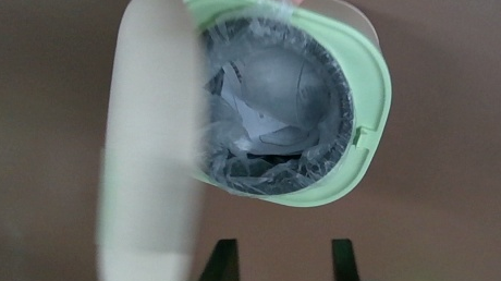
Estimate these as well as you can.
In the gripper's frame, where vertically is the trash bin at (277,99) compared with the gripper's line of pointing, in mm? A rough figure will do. 37 up
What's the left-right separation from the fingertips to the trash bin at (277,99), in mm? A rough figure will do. 19 to the left
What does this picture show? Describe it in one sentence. Seen from above, a bin with a pale green rim and a plastic liner stands open on a brown surface, with a blurry whitish object to its left and two dark gripper fingers at the bottom edge.
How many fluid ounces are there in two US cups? Two US cups hold 16 US fluid ounces.
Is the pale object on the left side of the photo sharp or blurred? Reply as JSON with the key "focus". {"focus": "blurred"}
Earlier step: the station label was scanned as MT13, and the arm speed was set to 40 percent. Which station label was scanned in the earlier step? The station label scanned was MT13.
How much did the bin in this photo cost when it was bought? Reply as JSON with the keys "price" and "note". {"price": null, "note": "The photo can't tell what the bin cost."}
